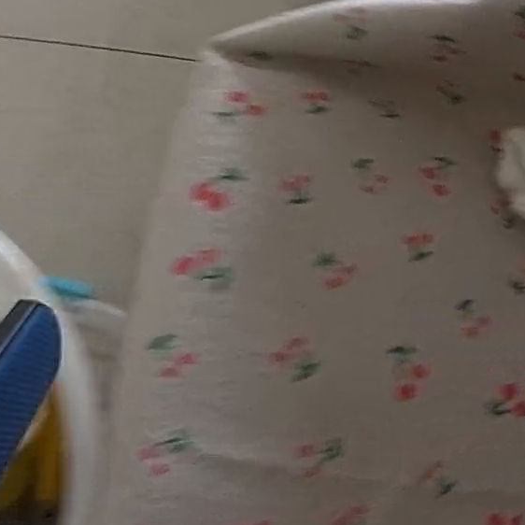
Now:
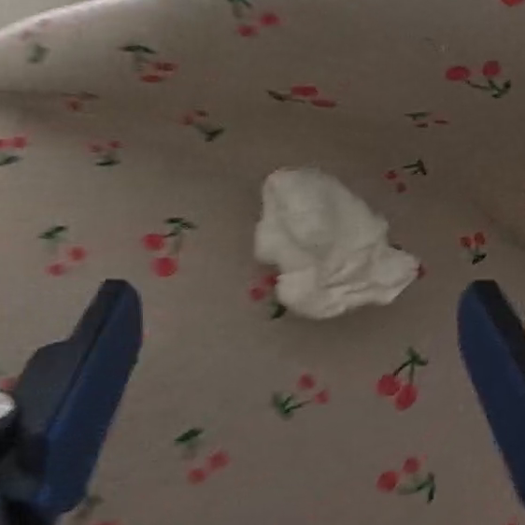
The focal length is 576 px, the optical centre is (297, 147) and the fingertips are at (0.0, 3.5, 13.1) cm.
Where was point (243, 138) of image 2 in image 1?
[477, 103]
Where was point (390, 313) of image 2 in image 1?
out of view
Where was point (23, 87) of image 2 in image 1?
[326, 55]
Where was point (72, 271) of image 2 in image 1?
[380, 191]
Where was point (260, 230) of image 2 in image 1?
[502, 166]
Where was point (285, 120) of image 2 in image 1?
[509, 93]
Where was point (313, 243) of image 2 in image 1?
out of view
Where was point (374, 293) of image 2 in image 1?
out of view
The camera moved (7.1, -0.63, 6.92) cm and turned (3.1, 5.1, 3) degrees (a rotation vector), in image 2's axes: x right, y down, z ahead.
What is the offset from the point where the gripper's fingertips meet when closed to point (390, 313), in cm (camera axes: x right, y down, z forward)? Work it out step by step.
Match in image 1: out of view, so can't triangulate
Depth ≈ 16.0 cm
Right of the camera ≈ 2.7 cm
Down from the camera ≈ 4.8 cm
From the fingertips = (right, down, depth) − fingertips = (2.7, 4.8, 16.0) − (0.0, 3.5, 13.1) = (2.7, 1.3, 2.9) cm
Between the fingers? no
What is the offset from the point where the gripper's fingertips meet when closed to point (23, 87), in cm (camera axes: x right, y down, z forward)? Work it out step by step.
Match in image 1: (326, 55)
Lens distortion: too large to triangulate
Depth ≈ 15.5 cm
Right of the camera ≈ -8.0 cm
Down from the camera ≈ -1.8 cm
From the fingertips = (right, down, depth) − fingertips = (-8.0, -1.8, 15.5) − (0.0, 3.5, 13.1) = (-8.0, -5.3, 2.4) cm
Between the fingers? no
